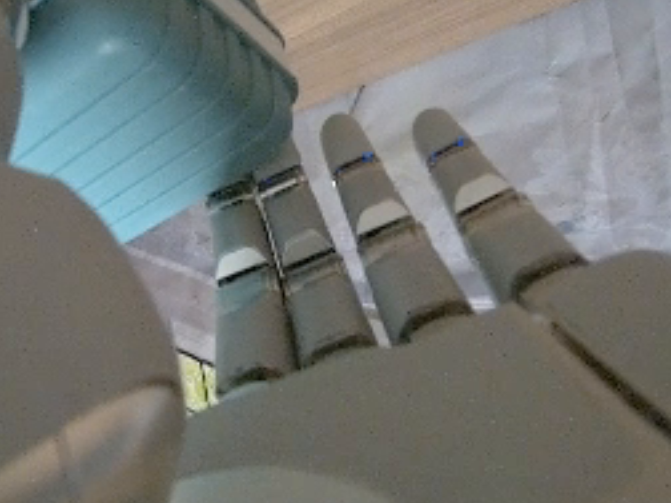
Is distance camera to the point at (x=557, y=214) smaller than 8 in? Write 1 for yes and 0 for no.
0
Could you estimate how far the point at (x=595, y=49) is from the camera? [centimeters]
45.5 cm
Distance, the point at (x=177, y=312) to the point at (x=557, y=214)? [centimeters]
49.5 cm
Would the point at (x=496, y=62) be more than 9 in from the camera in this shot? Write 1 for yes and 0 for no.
1
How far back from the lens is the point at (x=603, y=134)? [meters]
0.454 m
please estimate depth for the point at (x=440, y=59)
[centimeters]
53.0 cm
